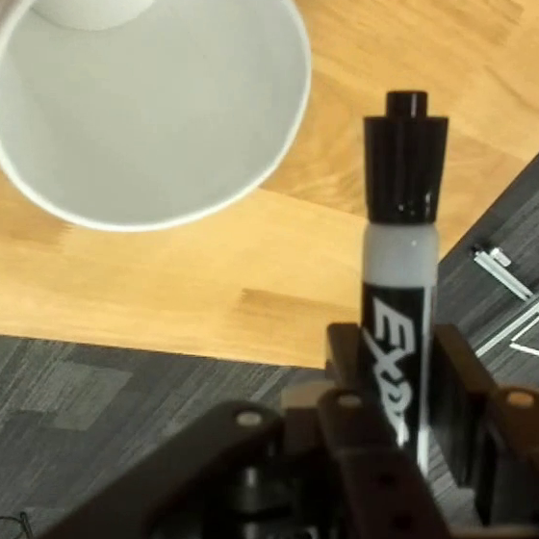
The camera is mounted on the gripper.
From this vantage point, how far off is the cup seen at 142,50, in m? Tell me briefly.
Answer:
The cup seen at 142,50 has a depth from the camera of 0.267 m.
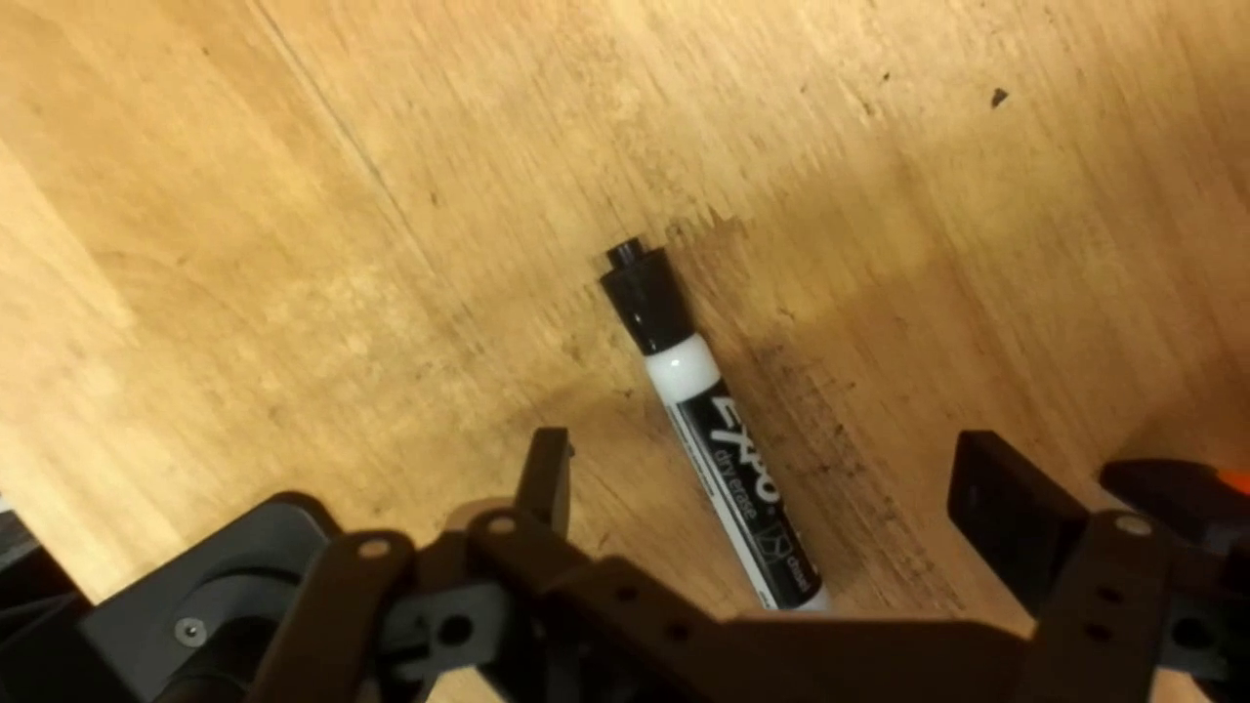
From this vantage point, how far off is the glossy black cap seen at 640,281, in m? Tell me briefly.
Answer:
The glossy black cap seen at 640,281 has a depth from the camera of 0.174 m.
